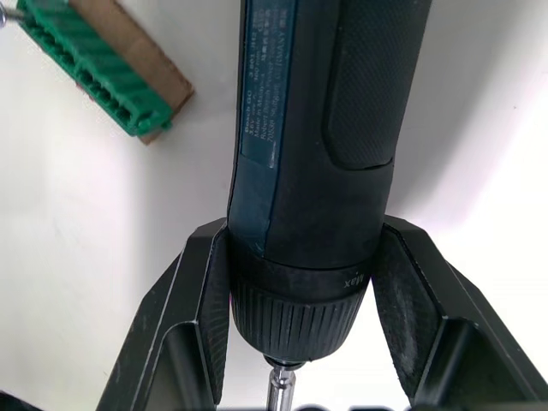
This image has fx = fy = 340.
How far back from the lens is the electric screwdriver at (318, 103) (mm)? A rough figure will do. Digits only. 59
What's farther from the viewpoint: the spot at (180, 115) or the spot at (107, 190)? spot at (107, 190)
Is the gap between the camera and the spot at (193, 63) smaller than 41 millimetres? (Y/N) N
